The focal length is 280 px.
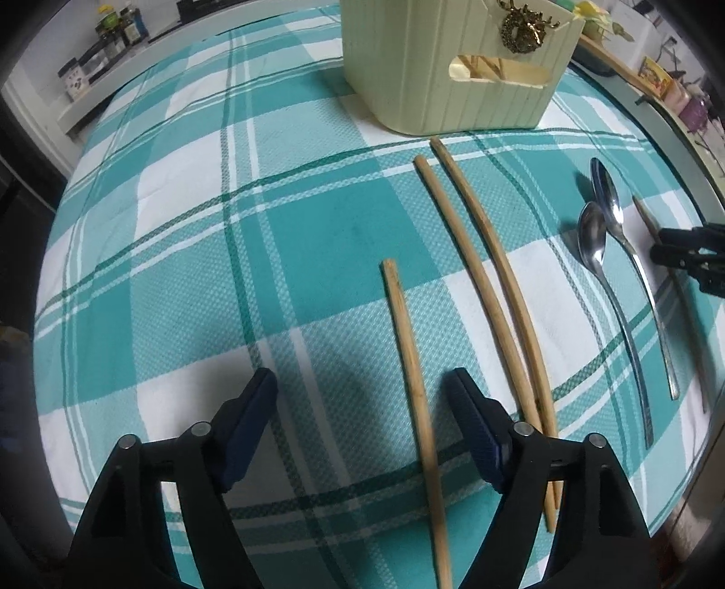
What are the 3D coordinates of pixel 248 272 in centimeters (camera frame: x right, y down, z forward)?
(-5.7, -1.4, 13.4)

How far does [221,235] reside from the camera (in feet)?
0.47

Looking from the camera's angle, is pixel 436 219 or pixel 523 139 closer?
pixel 436 219

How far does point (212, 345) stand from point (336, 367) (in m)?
0.06

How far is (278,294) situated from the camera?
13.0cm

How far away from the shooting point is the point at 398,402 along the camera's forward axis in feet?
0.37

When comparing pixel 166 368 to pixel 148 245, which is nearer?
pixel 166 368

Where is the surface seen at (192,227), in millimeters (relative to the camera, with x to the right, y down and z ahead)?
(-102, -45, 146)

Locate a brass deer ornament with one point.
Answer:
[520,27]

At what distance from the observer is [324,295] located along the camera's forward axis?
5.11 inches

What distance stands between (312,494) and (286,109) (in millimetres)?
254

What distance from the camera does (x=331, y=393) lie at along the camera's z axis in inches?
4.54

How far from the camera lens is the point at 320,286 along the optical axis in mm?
131

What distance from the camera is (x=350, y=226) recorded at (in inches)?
5.58

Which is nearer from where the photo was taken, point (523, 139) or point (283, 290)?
point (283, 290)

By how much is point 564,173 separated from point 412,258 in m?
0.16

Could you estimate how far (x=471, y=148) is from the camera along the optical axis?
0.16 metres

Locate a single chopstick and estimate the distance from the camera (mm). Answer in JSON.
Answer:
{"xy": [415, 376], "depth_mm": 116}

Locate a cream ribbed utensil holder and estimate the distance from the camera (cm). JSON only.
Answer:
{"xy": [434, 68], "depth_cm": 11.3}

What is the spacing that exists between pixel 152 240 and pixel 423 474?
0.672 feet
